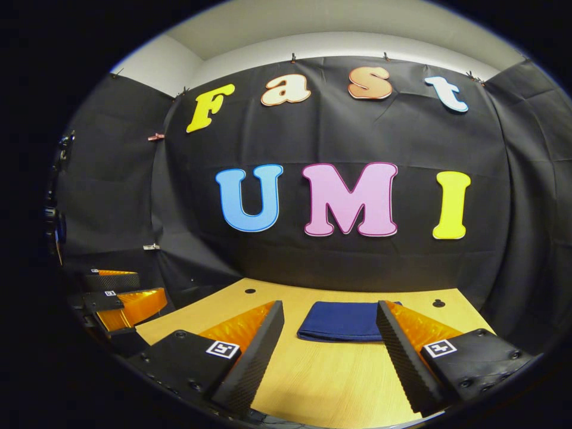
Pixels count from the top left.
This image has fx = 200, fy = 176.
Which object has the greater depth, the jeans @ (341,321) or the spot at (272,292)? spot at (272,292)
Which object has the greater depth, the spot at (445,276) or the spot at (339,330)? spot at (445,276)
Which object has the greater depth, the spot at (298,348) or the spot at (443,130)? spot at (443,130)
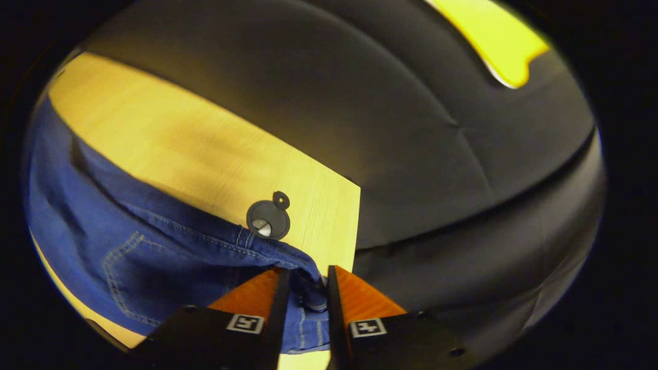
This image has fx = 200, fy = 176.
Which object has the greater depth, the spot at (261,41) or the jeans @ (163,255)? spot at (261,41)
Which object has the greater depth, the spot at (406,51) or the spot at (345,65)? spot at (345,65)
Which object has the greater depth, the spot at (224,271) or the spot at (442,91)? spot at (442,91)
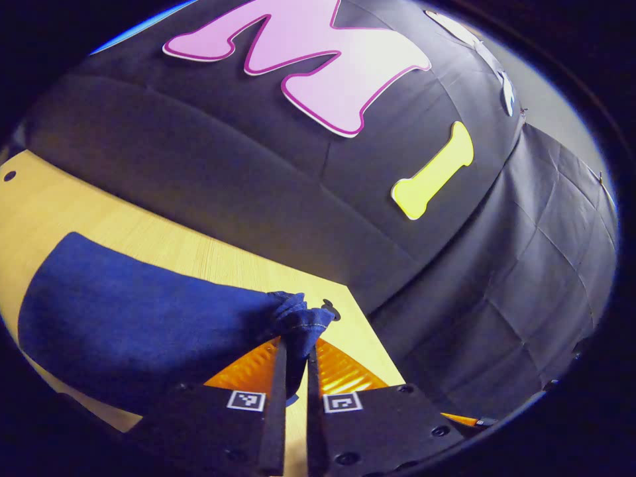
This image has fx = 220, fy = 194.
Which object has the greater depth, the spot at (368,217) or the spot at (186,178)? spot at (368,217)
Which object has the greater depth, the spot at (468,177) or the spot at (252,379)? spot at (468,177)
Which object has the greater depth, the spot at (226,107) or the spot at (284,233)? spot at (284,233)
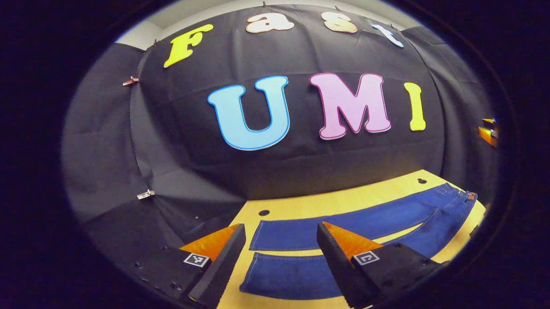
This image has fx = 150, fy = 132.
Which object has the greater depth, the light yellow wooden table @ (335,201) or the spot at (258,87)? light yellow wooden table @ (335,201)
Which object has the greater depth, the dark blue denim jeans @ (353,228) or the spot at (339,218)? spot at (339,218)
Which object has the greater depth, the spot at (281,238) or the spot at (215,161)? spot at (215,161)
